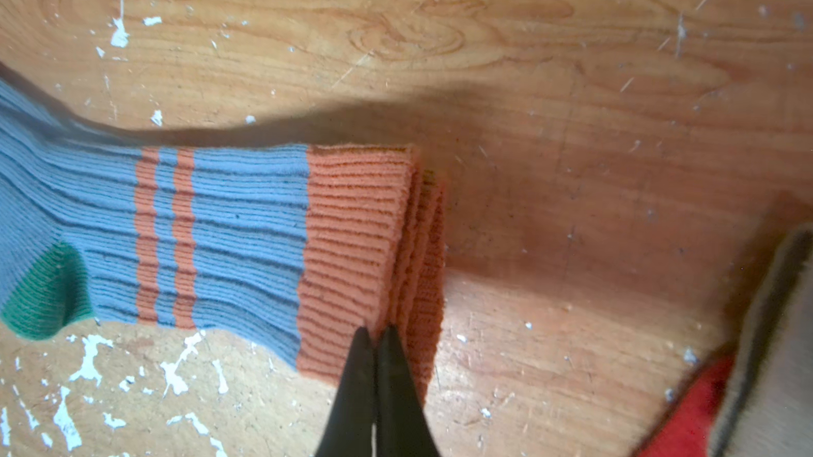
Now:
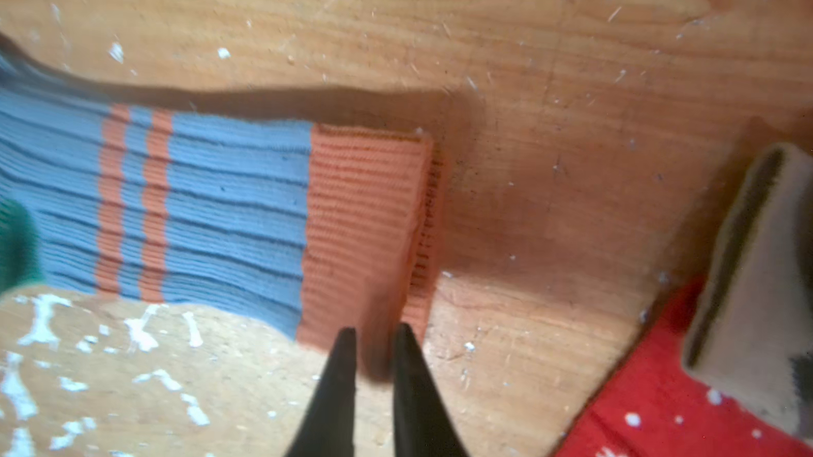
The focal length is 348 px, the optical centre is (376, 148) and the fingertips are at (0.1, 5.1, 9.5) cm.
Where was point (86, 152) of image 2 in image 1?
[123, 193]
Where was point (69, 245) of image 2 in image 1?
[113, 279]
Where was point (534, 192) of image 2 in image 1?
[548, 260]
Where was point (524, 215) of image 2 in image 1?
[539, 283]
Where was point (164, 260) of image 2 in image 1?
[193, 287]
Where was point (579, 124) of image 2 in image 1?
[593, 193]
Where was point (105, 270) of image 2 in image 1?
[144, 300]
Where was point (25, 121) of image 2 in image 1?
[72, 171]
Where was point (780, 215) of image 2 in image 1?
out of view
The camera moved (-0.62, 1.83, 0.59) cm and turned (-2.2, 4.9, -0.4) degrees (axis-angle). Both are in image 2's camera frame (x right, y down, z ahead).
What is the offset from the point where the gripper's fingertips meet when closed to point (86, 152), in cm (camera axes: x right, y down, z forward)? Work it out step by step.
Match in image 1: (123, 193)
Lens distortion: small, but non-square pixels can throw off triangulation
Depth ≈ 14.4 cm
Right of the camera = (x - centre x) × depth / focal length = (86 - 376) × 14.4 / 348 = -12.0 cm
Down from the camera = (y - centre y) × depth / focal length = (152 - 148) × 14.4 / 348 = 0.2 cm
Offset = (right, down, depth) - fingertips = (-12.0, 0.2, 14.4) - (0.1, 5.1, 9.5) = (-12.1, -4.9, 4.9) cm
If I closed now, would that point be between the fingertips? no
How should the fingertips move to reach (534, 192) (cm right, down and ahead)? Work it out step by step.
Match in image 1: (548, 260)
Lens distortion: small, but non-square pixels can throw off triangulation
Depth ≈ 12.6 cm
Right of the camera = (x - centre x) × depth / focal length = (534 - 376) × 12.6 / 348 = 5.7 cm
Down from the camera = (y - centre y) × depth / focal length = (192 - 148) × 12.6 / 348 = 1.6 cm
Offset = (right, down, depth) - fingertips = (5.7, 1.6, 12.6) - (0.1, 5.1, 9.5) = (5.6, -3.5, 3.1) cm
If I closed now, would that point be between the fingertips? no
